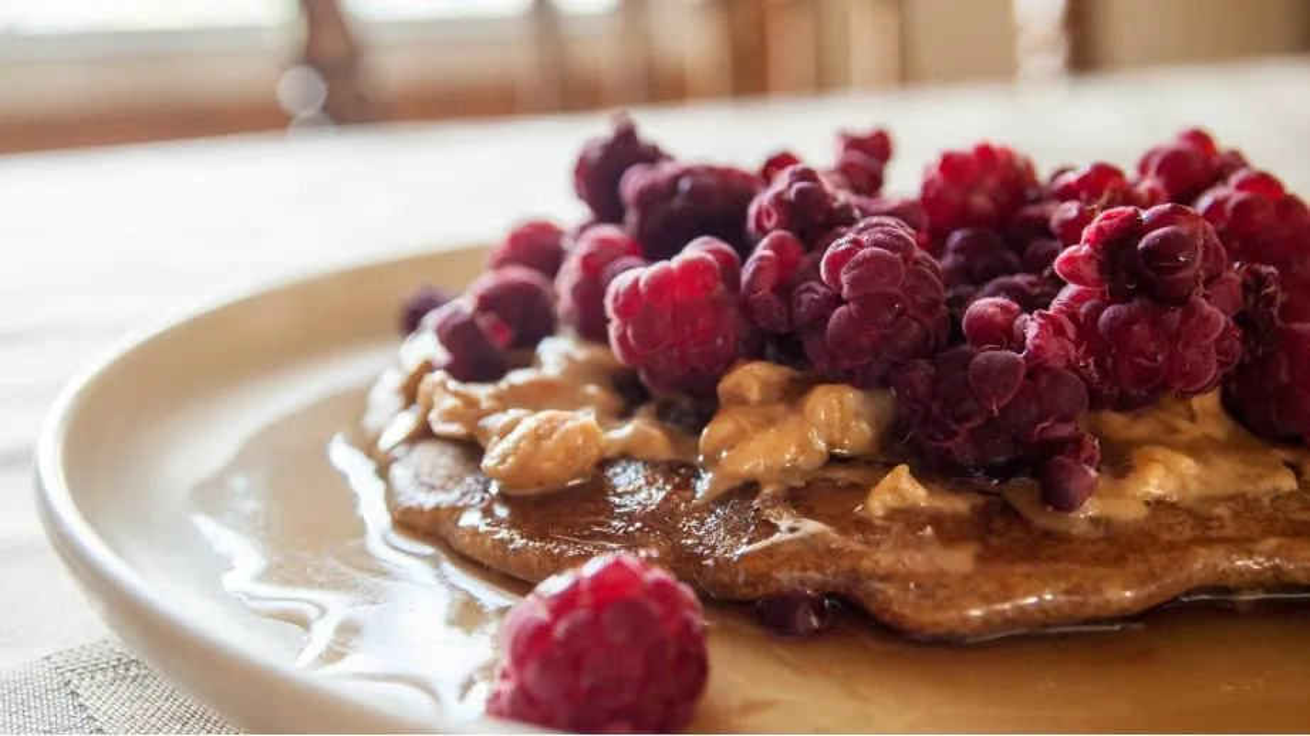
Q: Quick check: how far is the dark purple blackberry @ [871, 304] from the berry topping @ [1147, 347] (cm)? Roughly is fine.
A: 3 cm
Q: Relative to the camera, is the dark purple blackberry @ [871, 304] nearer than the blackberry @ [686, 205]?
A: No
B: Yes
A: B: Yes
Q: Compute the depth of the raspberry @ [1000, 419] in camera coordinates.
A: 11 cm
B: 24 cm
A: B: 24 cm
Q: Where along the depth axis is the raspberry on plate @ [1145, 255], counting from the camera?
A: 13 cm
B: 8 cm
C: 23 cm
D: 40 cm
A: C: 23 cm
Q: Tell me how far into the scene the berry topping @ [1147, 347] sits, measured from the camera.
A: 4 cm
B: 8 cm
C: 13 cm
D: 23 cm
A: D: 23 cm
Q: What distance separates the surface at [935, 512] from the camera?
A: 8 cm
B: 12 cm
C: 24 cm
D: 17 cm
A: C: 24 cm
